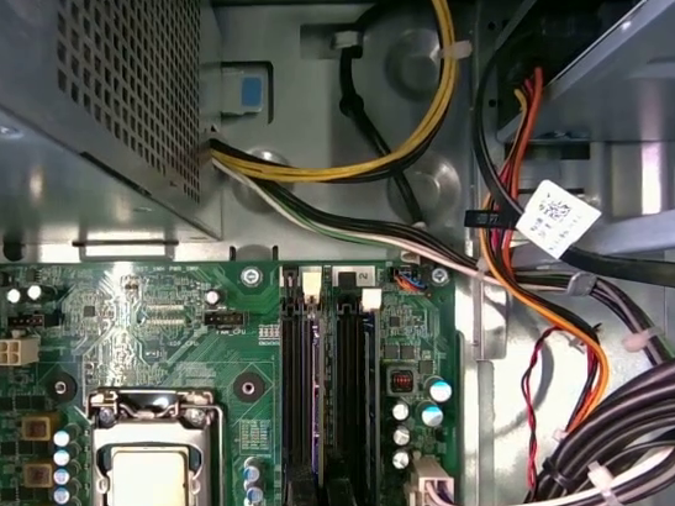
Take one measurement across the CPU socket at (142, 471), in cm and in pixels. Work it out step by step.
Real size ≈ 4.7 cm
Edge pixels: (93, 474), (215, 468)
Size in the image = √((215 - 93)² + (474 - 468)²) = 122 px
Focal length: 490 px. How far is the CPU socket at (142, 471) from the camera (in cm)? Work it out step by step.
Depth = focal length × real size / size in the image = 490 × 4.7 / 122 = 18.9 cm
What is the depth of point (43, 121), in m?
0.066
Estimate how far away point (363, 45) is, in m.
0.201
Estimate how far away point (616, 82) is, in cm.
13.8
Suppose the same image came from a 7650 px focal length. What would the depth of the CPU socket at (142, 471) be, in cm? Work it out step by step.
Depth = focal length × real size / size in the image = 7650 × 4.7 / 122 = 294.7 cm
